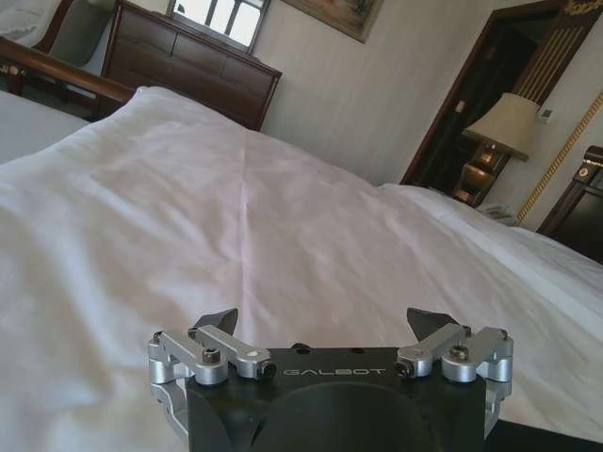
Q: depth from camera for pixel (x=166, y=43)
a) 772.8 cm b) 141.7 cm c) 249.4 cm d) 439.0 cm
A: c
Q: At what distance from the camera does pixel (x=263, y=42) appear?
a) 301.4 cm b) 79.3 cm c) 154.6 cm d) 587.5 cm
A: a
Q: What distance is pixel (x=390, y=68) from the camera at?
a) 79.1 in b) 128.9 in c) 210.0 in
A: b
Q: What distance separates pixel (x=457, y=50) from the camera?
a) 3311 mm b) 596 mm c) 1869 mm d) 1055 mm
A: a
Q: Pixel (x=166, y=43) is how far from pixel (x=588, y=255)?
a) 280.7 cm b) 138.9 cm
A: a
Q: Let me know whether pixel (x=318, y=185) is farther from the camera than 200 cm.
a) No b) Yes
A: a
